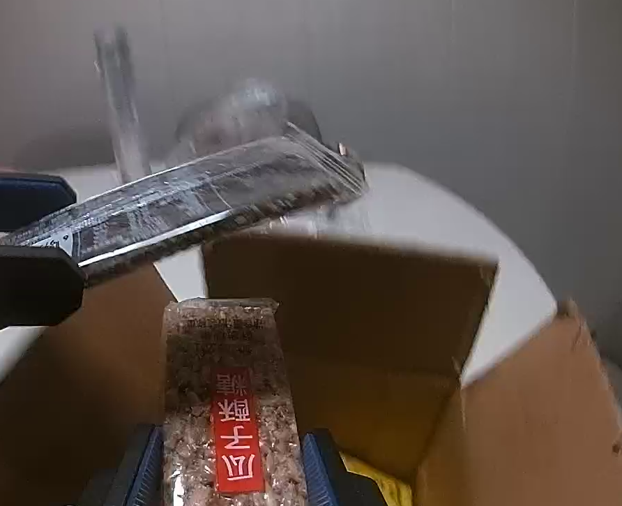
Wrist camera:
**Question:** Find the distance between pixel x=236, y=57 and the camera. Answer in cm.
**Answer:** around 113.2 cm

**Question:** the camera and pixel x=321, y=278 less than 40 cm apart?
**Answer:** yes

**Question:** Please determine how far apart pixel x=486, y=164 and pixel x=401, y=18 are. Answer in cm.
**Answer:** around 49.7 cm

**Question:** Depth reading at pixel x=57, y=392? Answer in cm.
**Answer:** around 13.0 cm

**Question:** So how far away from us is pixel x=401, y=18 in this picture? Answer in cm.
**Answer:** around 106.0 cm

